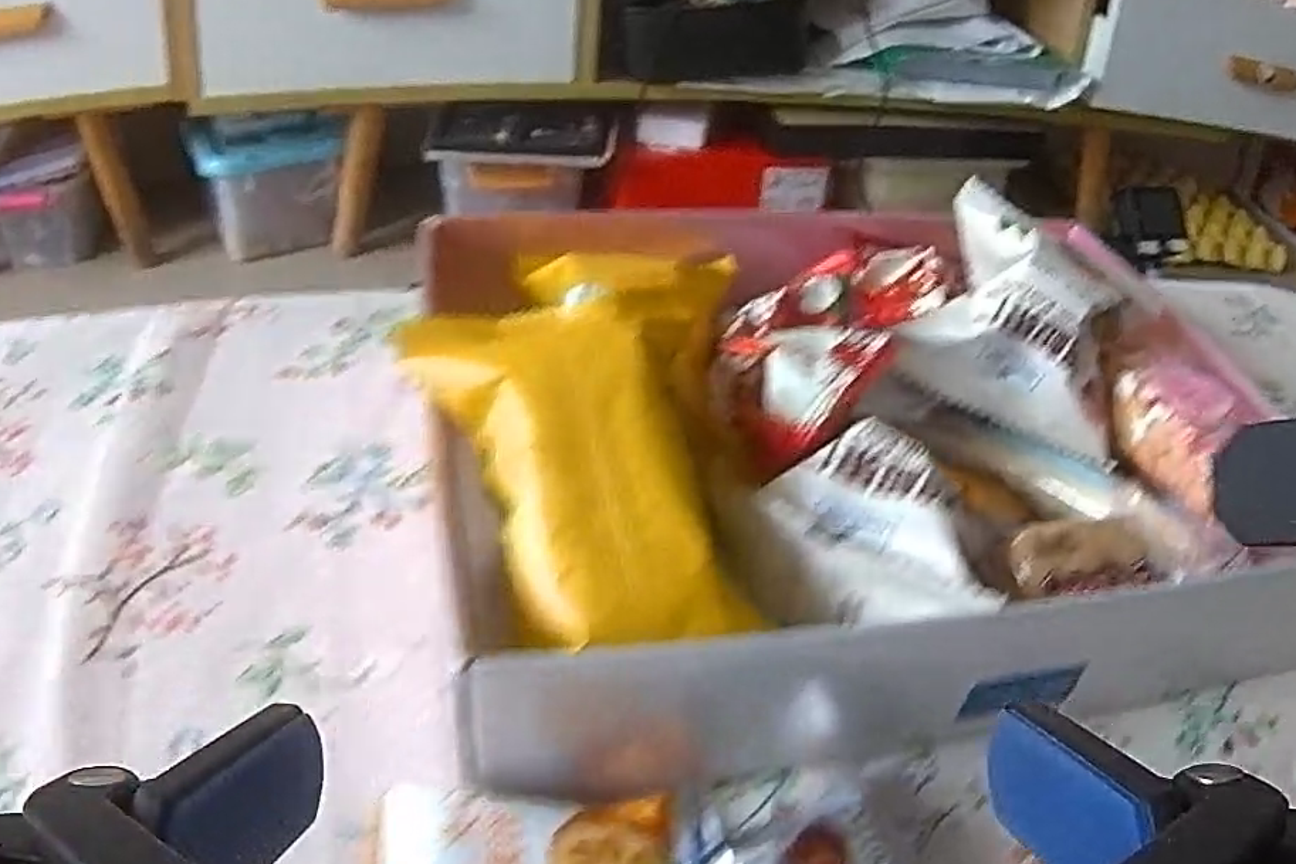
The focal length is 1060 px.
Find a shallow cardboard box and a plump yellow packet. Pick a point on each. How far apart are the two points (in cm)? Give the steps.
Shallow cardboard box: pixel (605, 721), depth ≈ 20.3 cm
Plump yellow packet: pixel (558, 402), depth ≈ 22.6 cm
Difference in the image plane ≈ 6.4 cm
Depth difference = 22.6 - 20.3 = 2.3 cm
Distance = √(difference in the image plane² + depth difference²) = √(6.4² + 2.3²) = 6.8 cm
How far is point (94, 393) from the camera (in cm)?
32.4
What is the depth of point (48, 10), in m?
0.804
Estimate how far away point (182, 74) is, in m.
0.879
